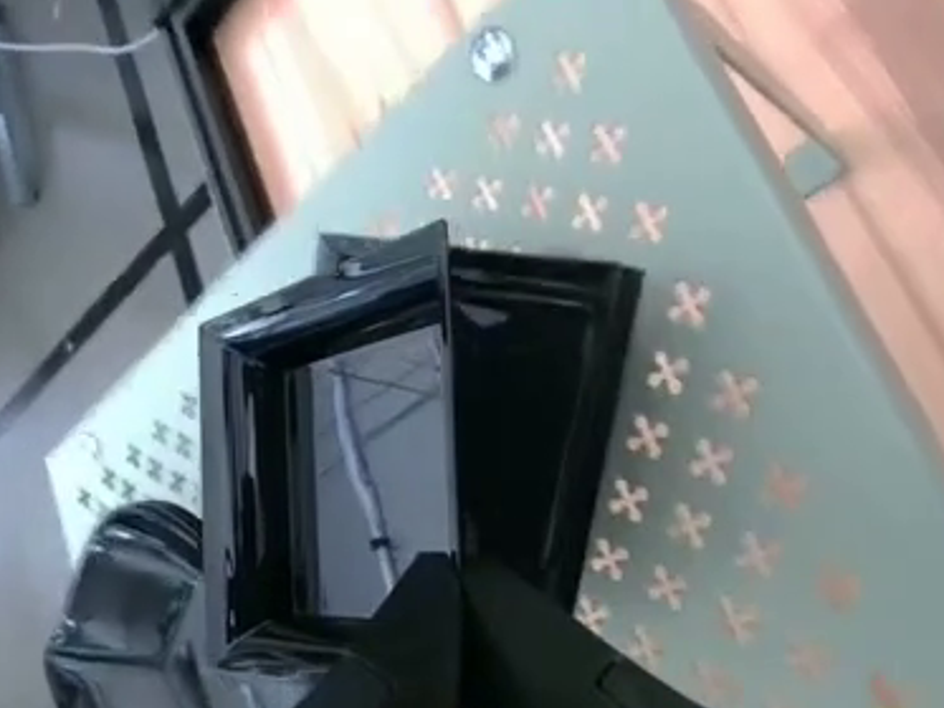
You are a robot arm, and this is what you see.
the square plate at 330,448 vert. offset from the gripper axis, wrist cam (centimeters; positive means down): -0.7
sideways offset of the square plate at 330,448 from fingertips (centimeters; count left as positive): 2.0
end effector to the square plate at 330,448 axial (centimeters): 3.9
